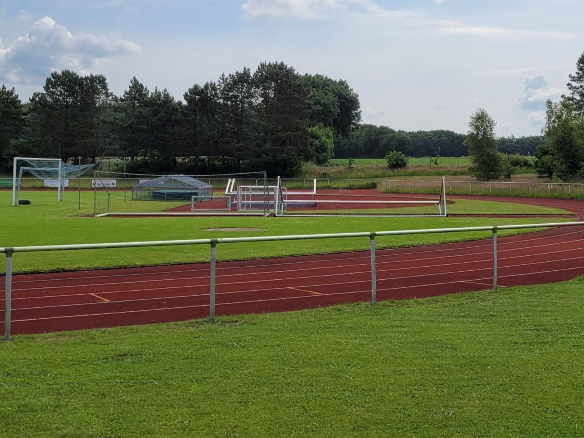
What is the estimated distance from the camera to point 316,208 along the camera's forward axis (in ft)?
144

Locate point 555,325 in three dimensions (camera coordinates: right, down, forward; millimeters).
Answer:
(3308, 1336, 8307)

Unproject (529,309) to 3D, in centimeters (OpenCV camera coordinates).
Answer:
(339, 130, 948)

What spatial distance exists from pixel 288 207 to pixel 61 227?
1900 cm

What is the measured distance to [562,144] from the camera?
5728cm

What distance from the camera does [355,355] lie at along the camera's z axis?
7034mm

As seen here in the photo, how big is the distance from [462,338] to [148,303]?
19.1 feet

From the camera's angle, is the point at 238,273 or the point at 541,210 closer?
the point at 238,273

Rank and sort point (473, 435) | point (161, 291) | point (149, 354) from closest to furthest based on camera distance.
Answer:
point (473, 435)
point (149, 354)
point (161, 291)

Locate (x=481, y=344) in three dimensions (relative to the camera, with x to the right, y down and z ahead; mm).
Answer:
(2117, 1398, 7403)

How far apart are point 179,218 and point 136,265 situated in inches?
700

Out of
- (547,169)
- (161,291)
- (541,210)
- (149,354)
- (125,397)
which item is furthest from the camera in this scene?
(547,169)

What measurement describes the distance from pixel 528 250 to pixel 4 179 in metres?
67.9

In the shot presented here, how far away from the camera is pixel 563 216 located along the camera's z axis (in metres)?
33.4

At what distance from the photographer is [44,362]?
696cm

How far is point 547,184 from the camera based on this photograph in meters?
50.0

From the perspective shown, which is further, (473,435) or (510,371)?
(510,371)

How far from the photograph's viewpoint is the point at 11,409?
18.0 ft

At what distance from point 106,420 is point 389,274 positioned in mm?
9844

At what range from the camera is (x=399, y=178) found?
78.0 meters

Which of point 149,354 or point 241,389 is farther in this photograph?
point 149,354

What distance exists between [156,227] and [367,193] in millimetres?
35122

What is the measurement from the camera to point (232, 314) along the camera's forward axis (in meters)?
10.5
